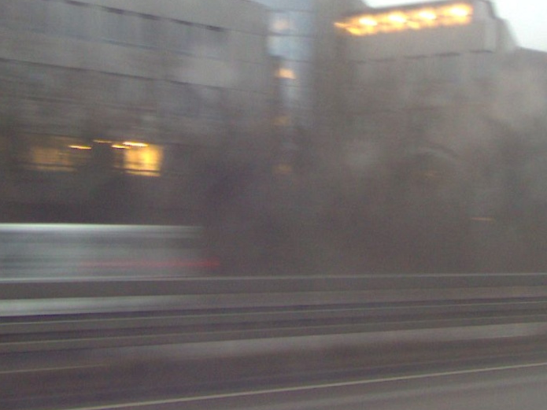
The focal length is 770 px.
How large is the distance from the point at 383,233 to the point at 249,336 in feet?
98.4

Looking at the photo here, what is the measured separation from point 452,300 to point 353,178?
27.7 meters

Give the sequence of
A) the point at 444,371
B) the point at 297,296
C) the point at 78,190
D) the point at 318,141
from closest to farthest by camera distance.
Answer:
the point at 444,371
the point at 297,296
the point at 78,190
the point at 318,141

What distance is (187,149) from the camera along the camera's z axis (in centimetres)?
3206

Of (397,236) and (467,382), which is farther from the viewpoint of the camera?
(397,236)

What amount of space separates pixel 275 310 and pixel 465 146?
3151 centimetres

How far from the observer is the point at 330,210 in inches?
1373

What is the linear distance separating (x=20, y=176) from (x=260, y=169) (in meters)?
9.82

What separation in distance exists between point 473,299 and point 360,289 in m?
2.02

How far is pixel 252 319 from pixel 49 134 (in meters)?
22.1

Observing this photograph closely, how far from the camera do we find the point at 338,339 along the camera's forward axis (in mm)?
11295

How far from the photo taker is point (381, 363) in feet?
33.0

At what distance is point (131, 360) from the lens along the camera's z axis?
9411mm

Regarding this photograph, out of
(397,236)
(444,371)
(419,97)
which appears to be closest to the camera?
(444,371)

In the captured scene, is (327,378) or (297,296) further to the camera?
(297,296)

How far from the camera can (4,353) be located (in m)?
7.88

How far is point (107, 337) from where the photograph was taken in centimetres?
857

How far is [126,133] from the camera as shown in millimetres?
29759

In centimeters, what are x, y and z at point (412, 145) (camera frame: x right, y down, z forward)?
(704, -286, 3999)

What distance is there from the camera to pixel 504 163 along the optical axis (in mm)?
43721

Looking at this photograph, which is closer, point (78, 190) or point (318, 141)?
point (78, 190)

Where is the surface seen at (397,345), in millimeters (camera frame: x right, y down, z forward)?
(1677, 1854, 10659)

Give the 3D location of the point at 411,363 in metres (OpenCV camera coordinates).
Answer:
(1.82, 2.02, 10.35)
